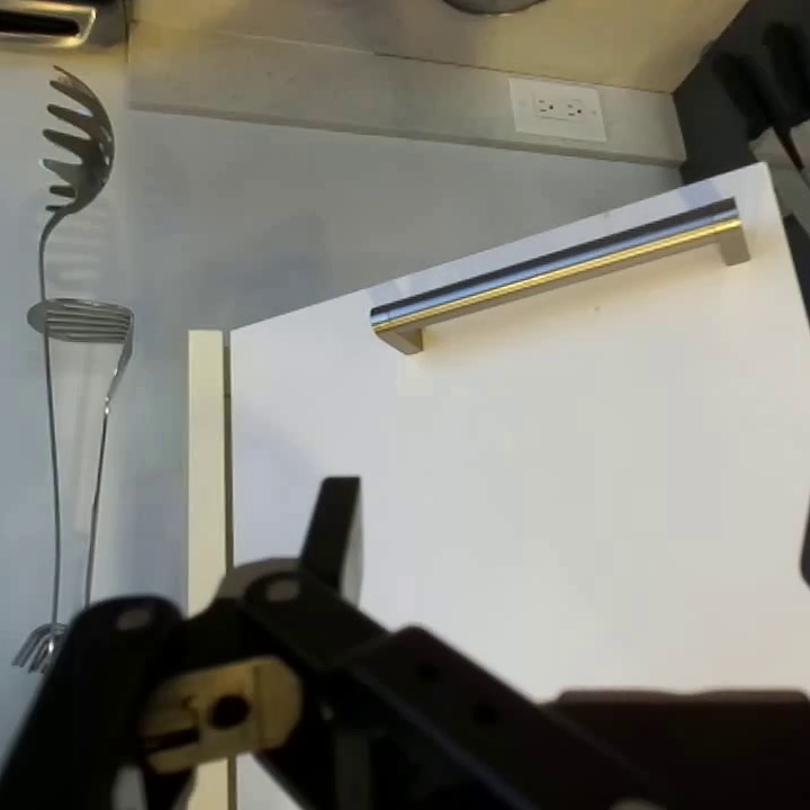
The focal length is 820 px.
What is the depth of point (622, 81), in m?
1.104
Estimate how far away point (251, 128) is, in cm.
96.6
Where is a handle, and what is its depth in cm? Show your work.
Pixel: (708, 226)
Edges: (381, 339), (742, 228)
Span in the image = √((742 − 381)² + (339 − 228)²) = 378 px
Physical span ≈ 16.9 cm
Depth = focal length × physical span ÷ span in the image = 820 × 16.9 ÷ 378 = 36.7 cm
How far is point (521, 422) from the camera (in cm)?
39.1
